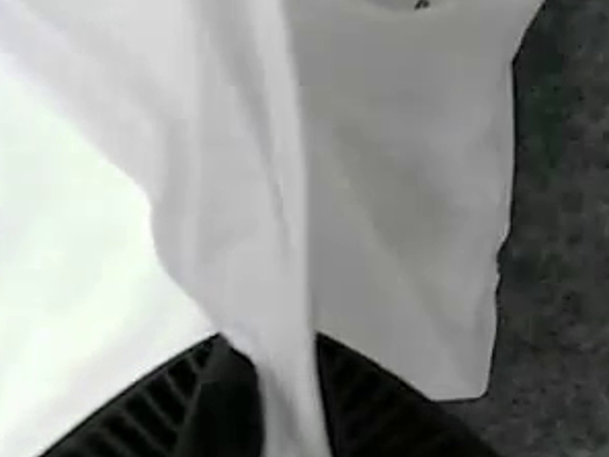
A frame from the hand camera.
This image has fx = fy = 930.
Between the spot at (573, 142) and the spot at (329, 421), the one closer to the camera is the spot at (329, 421).
The spot at (462, 23) sits 15.8 cm from the camera.
The spot at (566, 273) sits 18.3 cm from the camera.
Between the spot at (573, 142) and the spot at (534, 300), the distance is 3.4 cm.
The distance from the camera to the spot at (534, 300) comes out to 18.7 cm.
